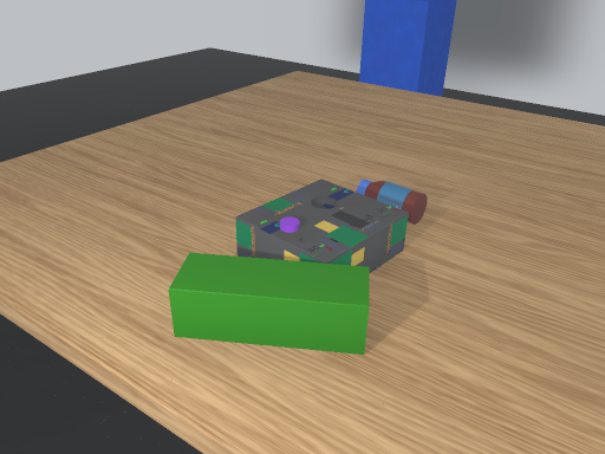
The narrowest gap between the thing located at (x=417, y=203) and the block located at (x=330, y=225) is 0.05 m.
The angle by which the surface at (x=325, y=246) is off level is 0°.
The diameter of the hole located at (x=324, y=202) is 0.03 m.
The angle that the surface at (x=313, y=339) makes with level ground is 90°.
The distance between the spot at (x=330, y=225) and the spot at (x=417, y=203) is 0.15 m.
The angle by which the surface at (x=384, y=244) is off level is 90°.
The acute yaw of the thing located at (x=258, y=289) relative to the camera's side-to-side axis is 7°.
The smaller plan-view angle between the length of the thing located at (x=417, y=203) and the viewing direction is 52°.
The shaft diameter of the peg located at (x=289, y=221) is 0.02 m.
